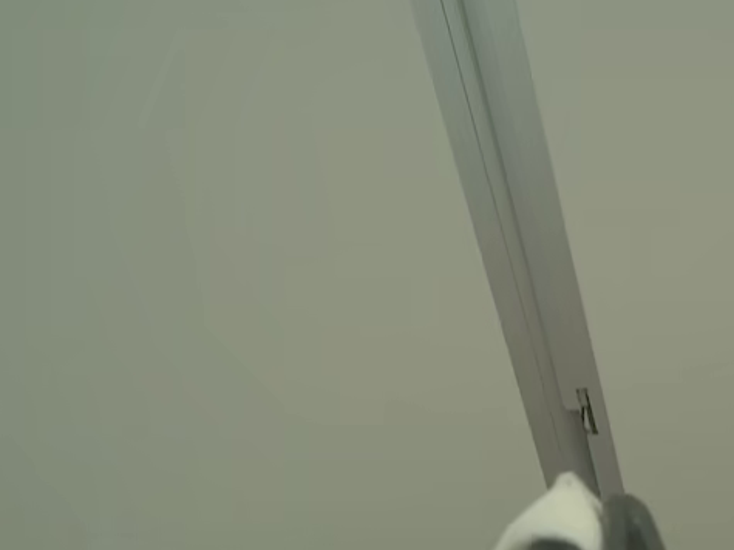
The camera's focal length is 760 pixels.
How much distance separates the camera from pixel <689, 462>? A rough figure will do.
In this image, the depth of pixel <689, 462> is roughly 19 inches.

What's the spatial distance between pixel <244, 456> and pixel <663, 337>? A rough figure will do.
Pixel <663, 337> lies at a distance from pixel <244, 456> of about 15 inches.

How far into the scene is pixel <10, 436>, counting from the camera? A rough figure will do.
Pixel <10, 436> lies at roughly 31 inches from the camera.

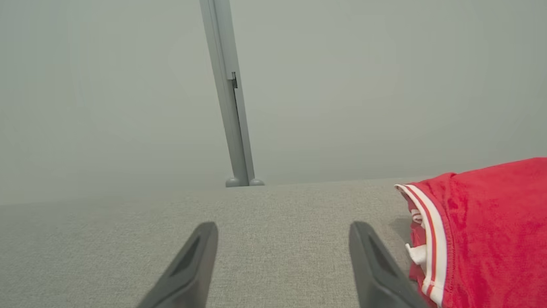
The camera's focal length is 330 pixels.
How much distance separates the camera from pixel <416, 45>? A rough figure will do.
In this image, the depth of pixel <416, 45> is roughly 27 inches.

What's the spatial distance between the garment @ <535, 248> and pixel <464, 252>? A rough figure will do.
Pixel <464, 252> lies at a distance from the garment @ <535, 248> of about 2 inches.

How far into the scene is the garment @ <535, 248>, counting from the camera? A rough figure will do.
The garment @ <535, 248> lies at roughly 10 inches from the camera.

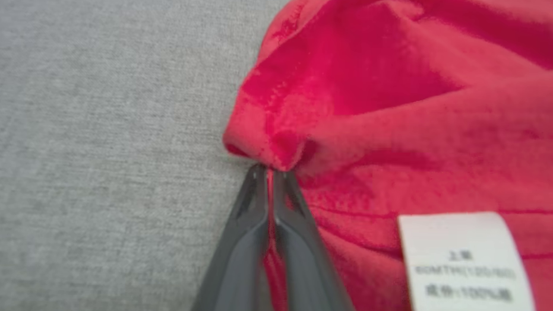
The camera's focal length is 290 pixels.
How much distance separates the camera from pixel <250, 184>? A rough figure will do.
In this image, the depth of pixel <250, 184> is roughly 4 inches.

What's the spatial distance between the garment @ <432, 120> and pixel <70, 150>? A rough figure will do.
Pixel <70, 150> lies at a distance from the garment @ <432, 120> of about 5 inches.

How far into the scene is the garment @ <432, 120>, counting from the camera? A rough figure will do.
The garment @ <432, 120> lies at roughly 4 inches from the camera.

